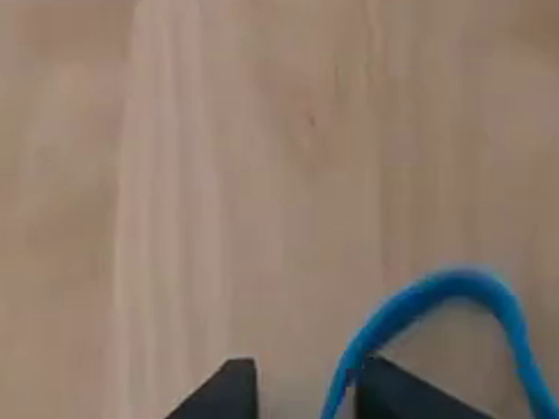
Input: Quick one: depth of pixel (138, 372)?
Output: 11.6 cm
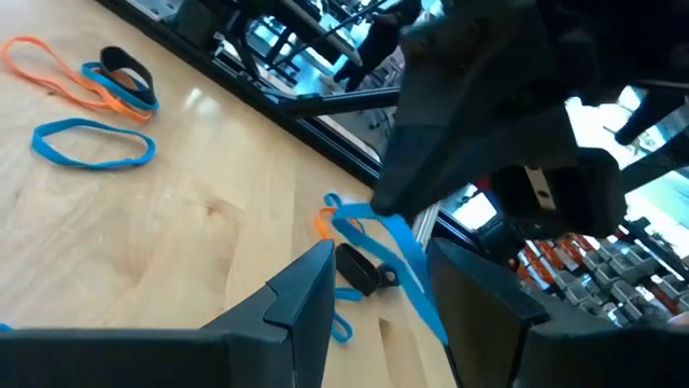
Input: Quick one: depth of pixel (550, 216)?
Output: 18.2 cm
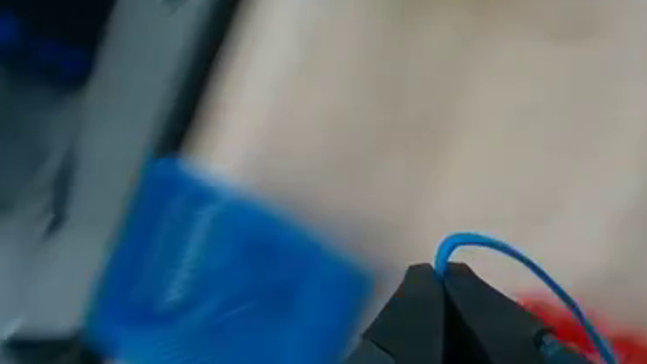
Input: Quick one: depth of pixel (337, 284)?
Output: 28.3 cm
